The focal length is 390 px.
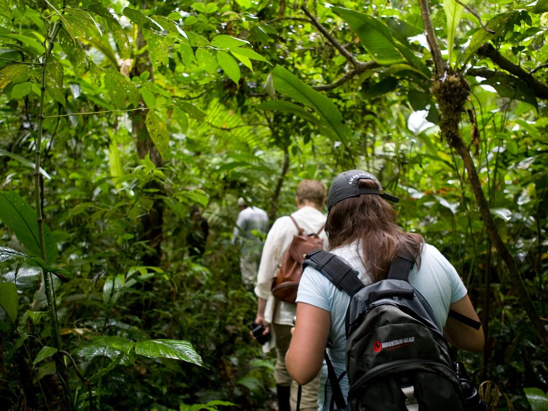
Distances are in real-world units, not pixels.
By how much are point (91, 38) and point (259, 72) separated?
3.72 feet

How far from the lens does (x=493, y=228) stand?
6.25 feet

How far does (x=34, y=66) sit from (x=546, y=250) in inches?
131

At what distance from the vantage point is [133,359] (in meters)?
1.39

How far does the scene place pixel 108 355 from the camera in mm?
1483

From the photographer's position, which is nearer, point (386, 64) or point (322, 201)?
point (386, 64)

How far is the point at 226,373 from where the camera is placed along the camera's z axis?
3664 mm

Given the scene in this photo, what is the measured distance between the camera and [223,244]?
14.5ft

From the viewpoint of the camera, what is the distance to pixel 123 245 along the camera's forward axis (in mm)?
2417

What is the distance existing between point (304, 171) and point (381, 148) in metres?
1.81

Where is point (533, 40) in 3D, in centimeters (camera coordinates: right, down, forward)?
(128, -82, 192)

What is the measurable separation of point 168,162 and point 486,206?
8.28 ft

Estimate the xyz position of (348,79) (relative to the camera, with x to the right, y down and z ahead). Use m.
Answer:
(0.52, -0.89, 2.75)

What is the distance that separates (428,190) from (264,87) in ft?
9.55

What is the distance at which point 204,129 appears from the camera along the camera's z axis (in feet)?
12.8

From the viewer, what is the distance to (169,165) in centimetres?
243

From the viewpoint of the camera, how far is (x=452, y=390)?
112cm

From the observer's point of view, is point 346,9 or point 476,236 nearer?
point 346,9

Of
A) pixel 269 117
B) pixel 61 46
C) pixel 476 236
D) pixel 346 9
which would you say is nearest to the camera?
pixel 61 46

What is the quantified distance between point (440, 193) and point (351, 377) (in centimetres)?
291

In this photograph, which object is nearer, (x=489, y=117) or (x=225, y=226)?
(x=489, y=117)

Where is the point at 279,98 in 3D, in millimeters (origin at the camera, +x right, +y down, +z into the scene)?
(47, -864, 3125)

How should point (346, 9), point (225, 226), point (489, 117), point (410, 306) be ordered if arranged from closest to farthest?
point (410, 306) → point (346, 9) → point (489, 117) → point (225, 226)
